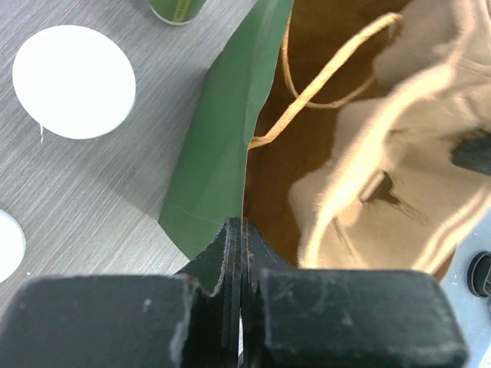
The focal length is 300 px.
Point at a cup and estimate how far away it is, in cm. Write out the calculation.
Pixel: (173, 11)
Opposite edges: (153, 12), (198, 12)
Span in the image = 198 - 153 = 45 px
Physical span: about 5.3 cm
Depth = focal length * physical span / span in the image = 300 * 5.3 / 45 = 35.3 cm
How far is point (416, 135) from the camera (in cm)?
14.6
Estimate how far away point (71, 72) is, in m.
0.238
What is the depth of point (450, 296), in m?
0.501
